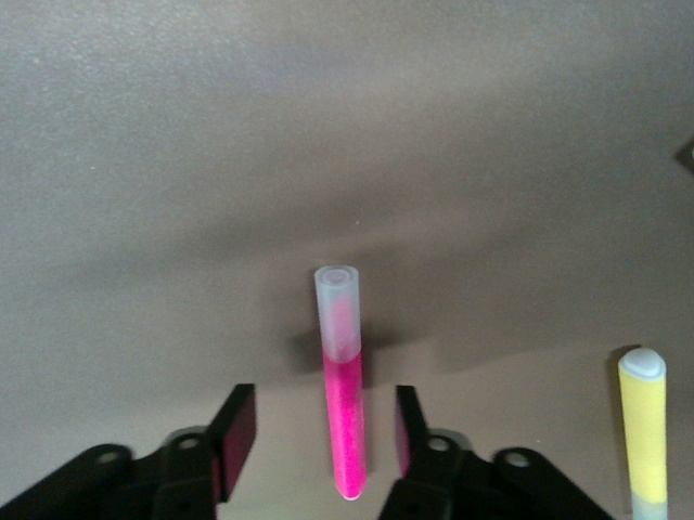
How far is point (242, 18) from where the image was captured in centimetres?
11.7

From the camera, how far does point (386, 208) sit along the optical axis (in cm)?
14.5

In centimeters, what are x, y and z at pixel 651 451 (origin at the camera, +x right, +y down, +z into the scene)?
(13.9, 8.6, 19.2)

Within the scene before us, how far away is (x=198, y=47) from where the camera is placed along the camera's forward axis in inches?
4.74

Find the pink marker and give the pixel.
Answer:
[345, 412]

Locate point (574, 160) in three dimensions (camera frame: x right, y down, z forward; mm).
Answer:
(72, -33, 134)

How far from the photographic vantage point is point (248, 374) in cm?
18.7

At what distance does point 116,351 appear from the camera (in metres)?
0.18

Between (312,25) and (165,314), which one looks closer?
(312,25)

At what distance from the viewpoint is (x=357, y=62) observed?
0.12 m

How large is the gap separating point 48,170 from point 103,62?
1.75 inches

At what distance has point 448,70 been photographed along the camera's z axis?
12.2 centimetres

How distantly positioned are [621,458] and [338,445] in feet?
0.47

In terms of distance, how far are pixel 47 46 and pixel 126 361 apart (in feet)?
0.41

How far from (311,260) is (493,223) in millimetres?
66

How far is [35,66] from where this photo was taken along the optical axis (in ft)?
0.41

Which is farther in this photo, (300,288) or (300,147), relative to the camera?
(300,288)

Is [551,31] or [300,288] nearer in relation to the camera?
[551,31]
